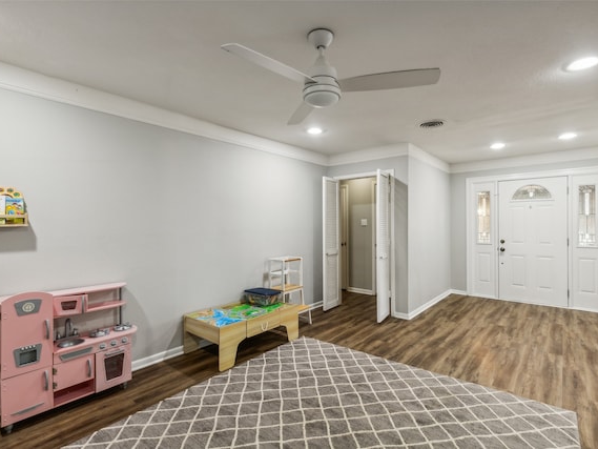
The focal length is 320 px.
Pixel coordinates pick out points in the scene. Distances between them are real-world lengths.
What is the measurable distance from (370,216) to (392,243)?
1.65 metres

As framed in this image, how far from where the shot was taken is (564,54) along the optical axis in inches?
82.0

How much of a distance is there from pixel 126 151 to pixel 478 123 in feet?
12.1

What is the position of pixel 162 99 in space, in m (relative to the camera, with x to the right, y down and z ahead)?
(-1.25, -1.14, 2.95)

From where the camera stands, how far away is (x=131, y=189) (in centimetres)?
298

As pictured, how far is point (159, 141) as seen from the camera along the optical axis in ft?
10.4

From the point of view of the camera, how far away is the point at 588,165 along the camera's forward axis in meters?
4.75

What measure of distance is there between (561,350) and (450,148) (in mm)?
2914

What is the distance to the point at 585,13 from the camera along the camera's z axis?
1.67m

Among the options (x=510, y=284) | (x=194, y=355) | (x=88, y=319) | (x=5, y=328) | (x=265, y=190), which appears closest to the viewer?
(x=5, y=328)

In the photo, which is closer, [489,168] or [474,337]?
[474,337]

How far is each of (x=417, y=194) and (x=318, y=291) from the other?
7.09 feet

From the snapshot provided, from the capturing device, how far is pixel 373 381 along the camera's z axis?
109 inches

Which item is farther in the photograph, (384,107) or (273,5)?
(384,107)

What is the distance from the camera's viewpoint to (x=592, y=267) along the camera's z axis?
4.78 metres

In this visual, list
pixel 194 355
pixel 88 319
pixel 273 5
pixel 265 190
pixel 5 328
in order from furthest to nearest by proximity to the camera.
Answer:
pixel 265 190, pixel 194 355, pixel 88 319, pixel 5 328, pixel 273 5

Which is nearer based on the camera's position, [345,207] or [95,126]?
[95,126]

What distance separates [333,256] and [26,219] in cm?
377

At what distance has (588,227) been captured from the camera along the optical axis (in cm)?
482

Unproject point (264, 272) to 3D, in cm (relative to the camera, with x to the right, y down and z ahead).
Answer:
(-46, 65, 429)

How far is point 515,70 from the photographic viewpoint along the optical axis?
7.64 feet

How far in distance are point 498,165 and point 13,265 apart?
21.5ft

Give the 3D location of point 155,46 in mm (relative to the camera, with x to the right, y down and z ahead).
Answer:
(-925, -1143, 2076)
